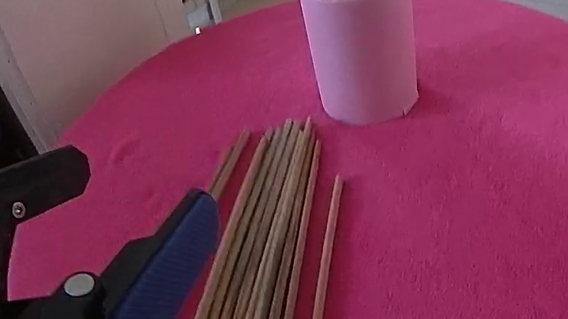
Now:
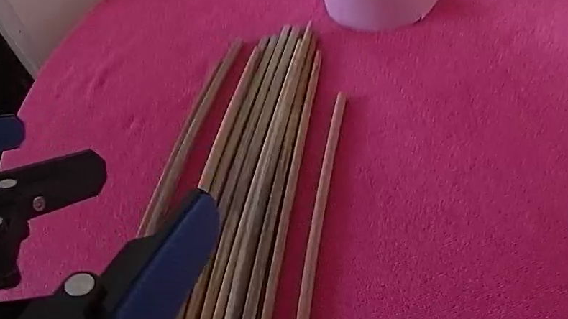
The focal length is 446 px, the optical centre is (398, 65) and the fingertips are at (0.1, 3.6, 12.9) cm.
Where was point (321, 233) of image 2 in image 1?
[326, 286]
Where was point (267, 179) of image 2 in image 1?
[279, 244]
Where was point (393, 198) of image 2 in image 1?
[385, 258]
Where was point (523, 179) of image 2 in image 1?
[492, 239]
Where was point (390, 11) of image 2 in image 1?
[378, 108]
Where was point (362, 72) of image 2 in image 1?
[356, 158]
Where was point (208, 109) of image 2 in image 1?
[223, 188]
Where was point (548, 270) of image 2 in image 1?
[516, 309]
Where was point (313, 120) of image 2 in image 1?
[316, 197]
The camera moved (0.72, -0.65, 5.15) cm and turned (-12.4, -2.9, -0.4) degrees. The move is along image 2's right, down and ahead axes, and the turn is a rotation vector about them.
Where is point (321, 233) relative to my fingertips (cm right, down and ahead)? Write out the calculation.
In image 1: (326, 286)
Lens distortion: too large to triangulate
Estimated depth: about 19.1 cm
Right of the camera: about -3.5 cm
Down from the camera: about 7.7 cm
From the fingertips = (right, down, depth) - fingertips = (-3.5, 7.7, 19.1) - (0.1, 3.6, 12.9) = (-3.6, 4.1, 6.2) cm
Between the fingers? no
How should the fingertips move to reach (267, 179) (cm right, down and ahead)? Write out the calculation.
In image 1: (279, 244)
Lens distortion: too large to triangulate
Estimated depth: about 21.0 cm
Right of the camera: about -6.5 cm
Down from the camera: about 5.7 cm
From the fingertips = (right, down, depth) - fingertips = (-6.5, 5.7, 21.0) - (0.1, 3.6, 12.9) = (-6.6, 2.1, 8.1) cm
Between the fingers? no
